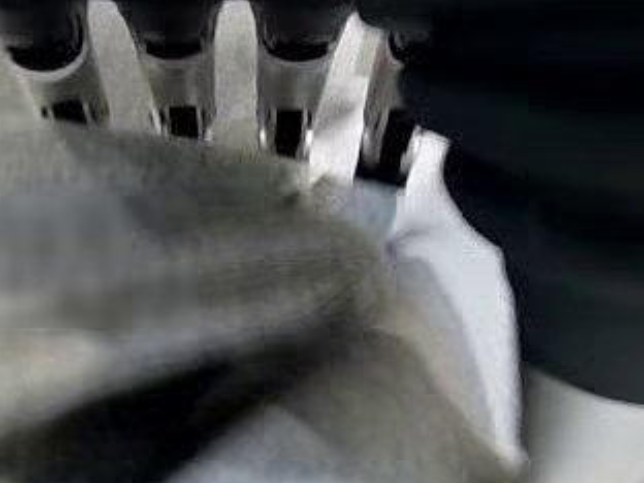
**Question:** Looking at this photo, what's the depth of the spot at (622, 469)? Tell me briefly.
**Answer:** It's about 70 millimetres away.

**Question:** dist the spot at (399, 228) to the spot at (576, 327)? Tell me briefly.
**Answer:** Looks like 95 millimetres.

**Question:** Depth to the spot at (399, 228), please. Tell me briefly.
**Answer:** About 153 millimetres.

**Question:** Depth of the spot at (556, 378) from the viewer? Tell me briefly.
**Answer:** I'd estimate 64 millimetres.

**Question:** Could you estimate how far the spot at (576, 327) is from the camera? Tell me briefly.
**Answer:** Looks like 59 millimetres.

